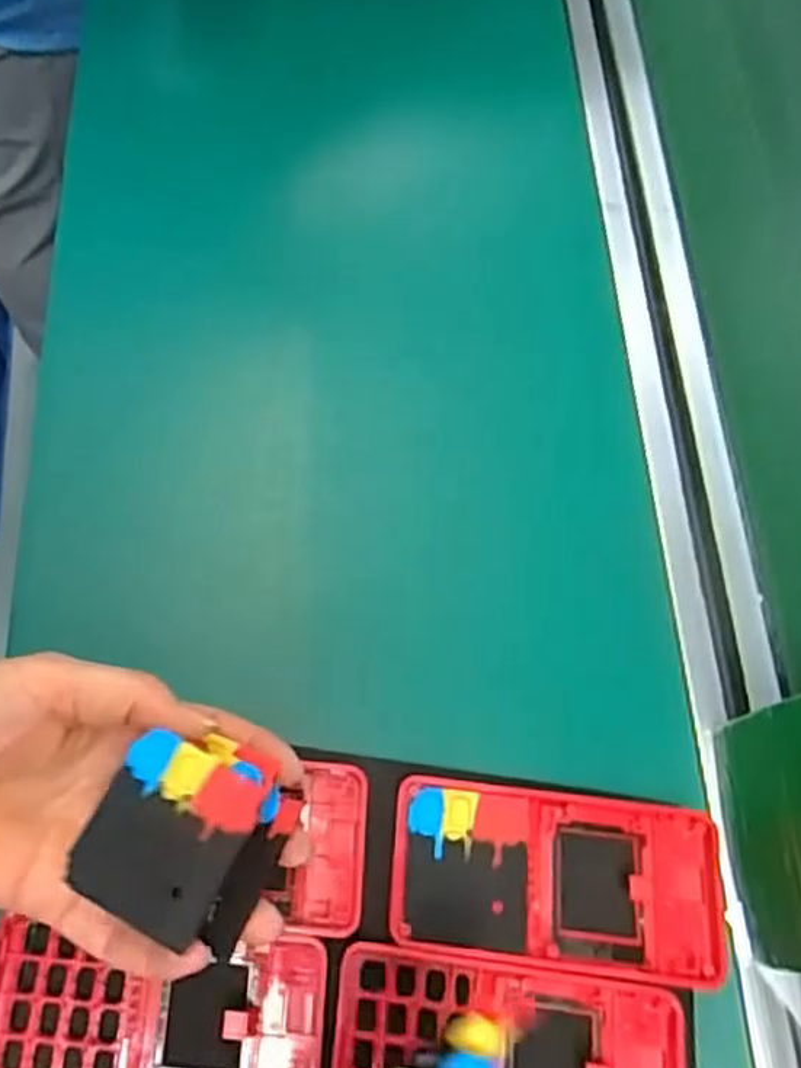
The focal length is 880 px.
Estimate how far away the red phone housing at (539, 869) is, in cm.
33.7
